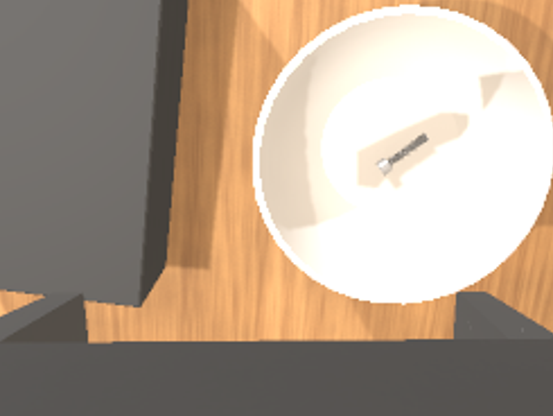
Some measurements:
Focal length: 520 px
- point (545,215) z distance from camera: 0.265 meters.
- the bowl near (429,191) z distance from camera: 0.260 meters.
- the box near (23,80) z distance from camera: 0.215 meters.
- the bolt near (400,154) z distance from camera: 0.250 meters.
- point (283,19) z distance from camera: 0.244 meters.
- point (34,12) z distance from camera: 0.206 meters.
